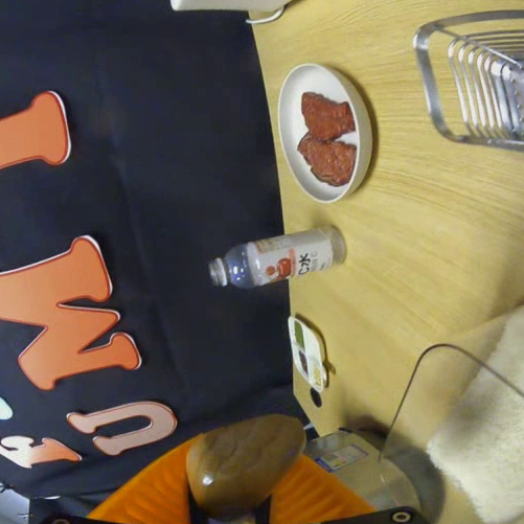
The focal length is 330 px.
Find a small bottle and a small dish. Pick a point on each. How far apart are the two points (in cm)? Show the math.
Small bottle: pixel (279, 258), depth ≈ 41.9 cm
Small dish: pixel (308, 352), depth ≈ 68.4 cm
Offset in the image plane ≈ 22.8 cm
Depth offset = 68.4 - 41.9 = 26.5 cm
Total distance = √(offset in the image plane² + depth offset²) = √(22.8² + 26.5²) = 35.0 cm
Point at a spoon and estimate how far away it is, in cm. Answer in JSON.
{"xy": [245, 463], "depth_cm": 8.8}
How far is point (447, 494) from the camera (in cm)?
27.5
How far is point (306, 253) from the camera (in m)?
0.426
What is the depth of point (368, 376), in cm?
48.2
